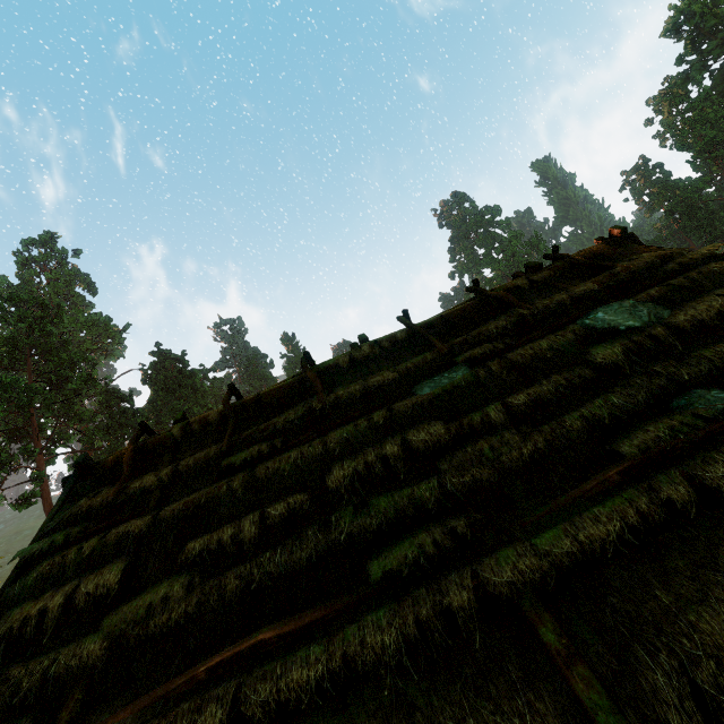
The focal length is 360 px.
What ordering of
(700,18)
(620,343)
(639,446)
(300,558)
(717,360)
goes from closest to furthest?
(639,446)
(300,558)
(717,360)
(620,343)
(700,18)

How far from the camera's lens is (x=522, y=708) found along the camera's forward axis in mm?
2266

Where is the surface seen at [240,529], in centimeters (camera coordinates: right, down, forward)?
(-145, 200, 432)

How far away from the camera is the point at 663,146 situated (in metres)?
62.4

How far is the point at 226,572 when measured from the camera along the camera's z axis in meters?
3.86

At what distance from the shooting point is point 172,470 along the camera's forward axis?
598cm

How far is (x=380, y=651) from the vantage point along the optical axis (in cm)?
272

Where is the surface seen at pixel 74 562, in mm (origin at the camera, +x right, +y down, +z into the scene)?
(-3859, 2691, 4852)

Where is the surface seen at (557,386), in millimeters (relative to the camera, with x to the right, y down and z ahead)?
(2565, 320, 4758)

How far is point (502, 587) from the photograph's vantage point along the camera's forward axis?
2.93 metres

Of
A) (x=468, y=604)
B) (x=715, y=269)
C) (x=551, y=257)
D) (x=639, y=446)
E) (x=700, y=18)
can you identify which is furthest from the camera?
(x=700, y=18)

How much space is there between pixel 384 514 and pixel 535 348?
130 inches

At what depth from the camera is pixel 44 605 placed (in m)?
4.28

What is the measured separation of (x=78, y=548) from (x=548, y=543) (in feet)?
19.3

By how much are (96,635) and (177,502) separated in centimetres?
164

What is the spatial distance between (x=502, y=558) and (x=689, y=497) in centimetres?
156

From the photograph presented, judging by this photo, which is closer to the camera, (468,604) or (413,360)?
(468,604)

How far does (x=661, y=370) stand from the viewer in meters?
4.07

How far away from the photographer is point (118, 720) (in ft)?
9.98

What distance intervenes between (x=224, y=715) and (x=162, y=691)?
80 cm

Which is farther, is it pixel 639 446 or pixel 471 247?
pixel 471 247

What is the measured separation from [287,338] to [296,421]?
66.6 m

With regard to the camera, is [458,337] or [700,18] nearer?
[458,337]
